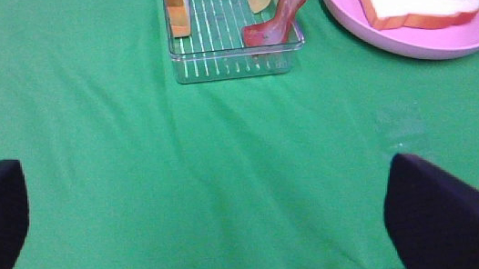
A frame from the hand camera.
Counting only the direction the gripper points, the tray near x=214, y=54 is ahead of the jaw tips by 31.3 cm.
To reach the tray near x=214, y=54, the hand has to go right.
